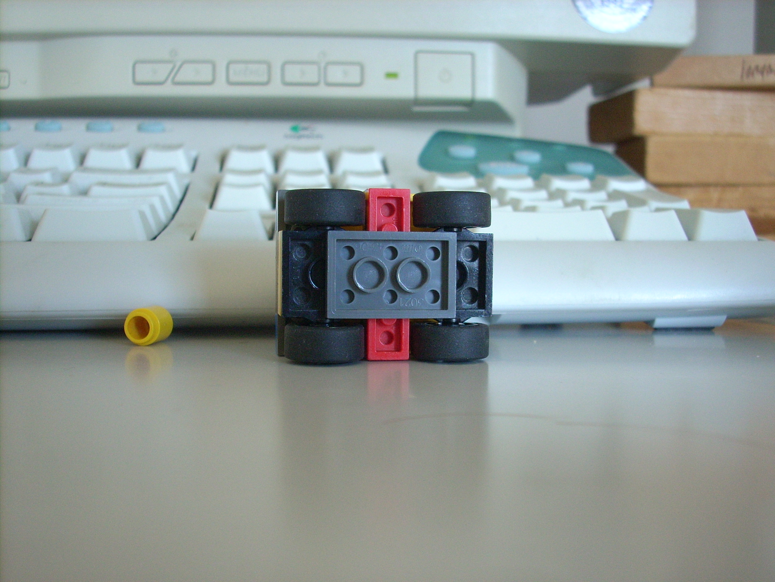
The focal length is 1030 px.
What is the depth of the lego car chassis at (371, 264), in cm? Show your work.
Edges: (276, 275), (493, 275)
True size ~ 4.2 cm
Size in the image = 493 - 276 = 217 px
Distance = focal length * true size / size in the image = 1030 * 4.2 / 217 = 19.9 cm
